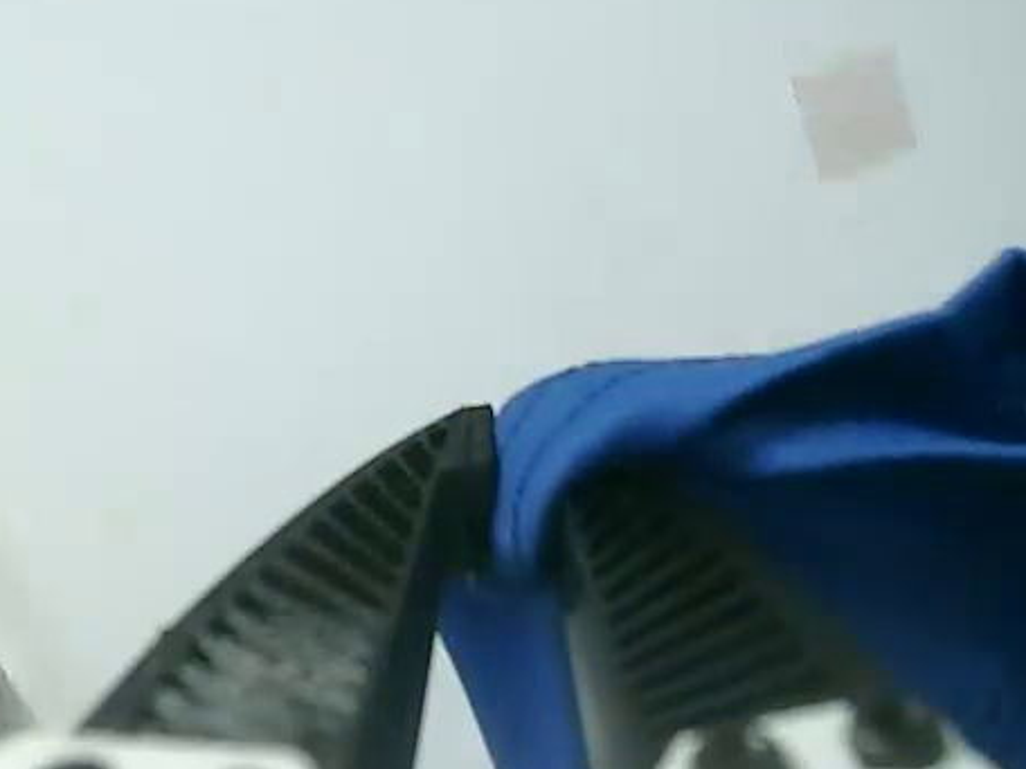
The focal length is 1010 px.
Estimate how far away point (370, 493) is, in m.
0.111
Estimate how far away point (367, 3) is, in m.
0.543
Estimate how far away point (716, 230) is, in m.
0.559
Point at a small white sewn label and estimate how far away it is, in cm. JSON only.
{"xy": [851, 100], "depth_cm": 54.9}
